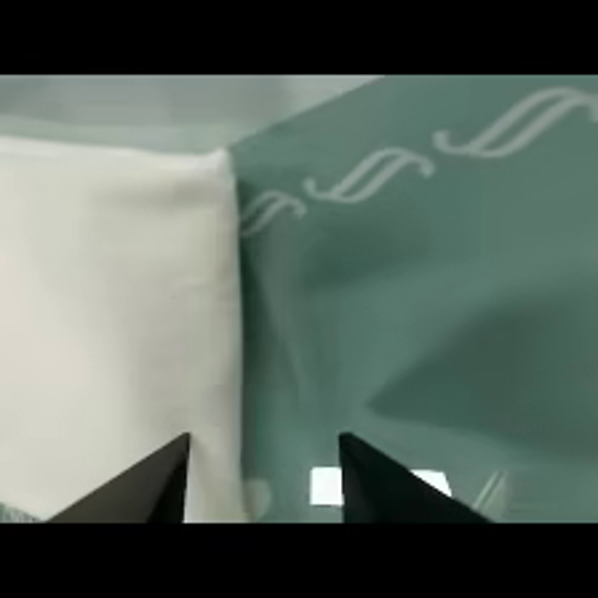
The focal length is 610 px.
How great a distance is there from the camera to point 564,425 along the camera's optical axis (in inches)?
5.20

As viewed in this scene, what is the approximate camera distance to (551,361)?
12.9cm

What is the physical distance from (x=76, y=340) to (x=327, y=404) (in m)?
0.095

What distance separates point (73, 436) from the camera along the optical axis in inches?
9.02

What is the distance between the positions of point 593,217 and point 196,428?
0.436ft

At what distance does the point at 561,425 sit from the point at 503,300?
0.030 meters

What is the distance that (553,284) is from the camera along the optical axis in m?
0.124

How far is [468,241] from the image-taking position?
132 mm

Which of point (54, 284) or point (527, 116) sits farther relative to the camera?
point (54, 284)

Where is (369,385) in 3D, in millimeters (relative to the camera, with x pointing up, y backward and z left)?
(-14, -162, -29)

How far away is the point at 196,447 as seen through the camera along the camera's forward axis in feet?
0.676

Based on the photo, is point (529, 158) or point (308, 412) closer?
point (529, 158)

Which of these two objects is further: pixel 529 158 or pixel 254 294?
pixel 254 294

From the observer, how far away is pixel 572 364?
0.127 meters

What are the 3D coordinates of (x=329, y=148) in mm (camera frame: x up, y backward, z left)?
(44, -145, -17)

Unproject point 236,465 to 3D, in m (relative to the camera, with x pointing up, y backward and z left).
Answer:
(-0.045, -0.207, 0.008)

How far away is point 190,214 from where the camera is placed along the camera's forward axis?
17.8 centimetres

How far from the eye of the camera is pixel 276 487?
0.203 meters

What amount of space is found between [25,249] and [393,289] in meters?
0.133

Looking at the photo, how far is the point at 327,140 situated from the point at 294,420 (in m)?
0.082

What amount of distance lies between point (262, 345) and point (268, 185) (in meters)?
0.048
